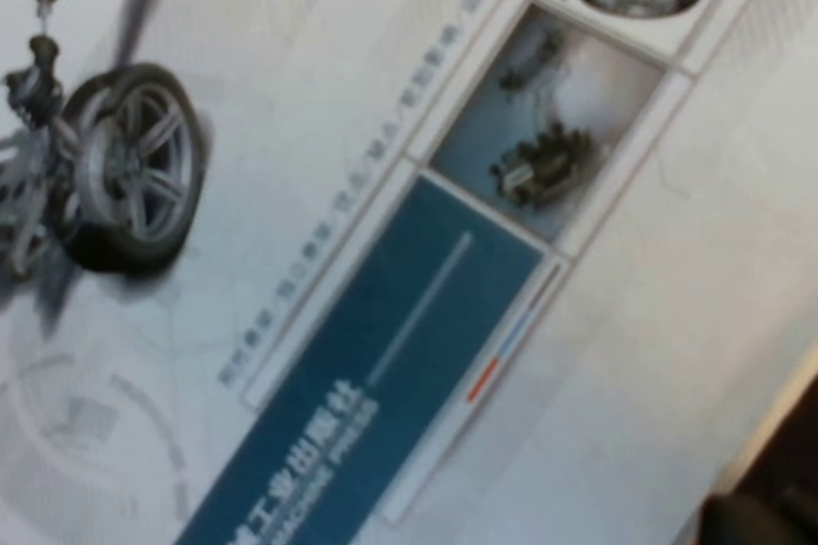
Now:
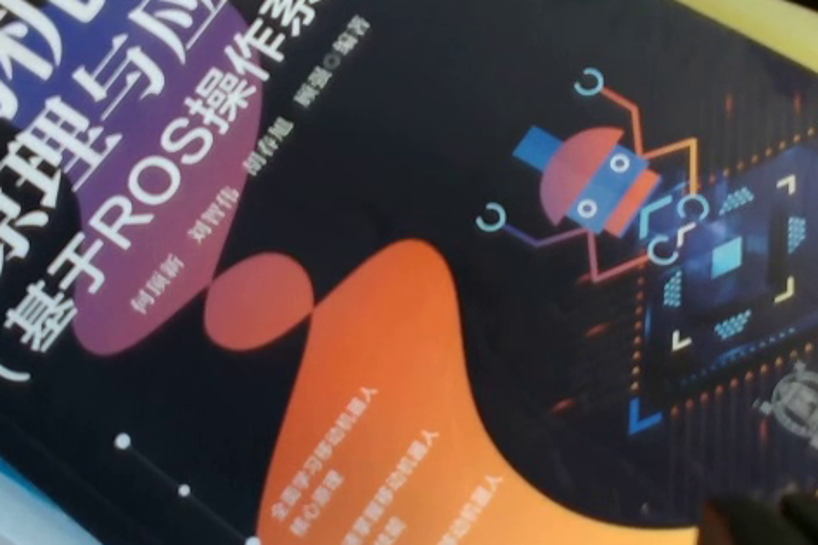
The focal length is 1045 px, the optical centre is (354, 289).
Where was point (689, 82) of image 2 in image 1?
out of view
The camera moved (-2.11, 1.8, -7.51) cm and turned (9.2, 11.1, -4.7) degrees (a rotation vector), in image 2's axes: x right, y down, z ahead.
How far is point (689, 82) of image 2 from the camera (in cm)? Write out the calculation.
Same point in image 1: out of view, so can't triangulate
Estimated depth ≈ 23.6 cm
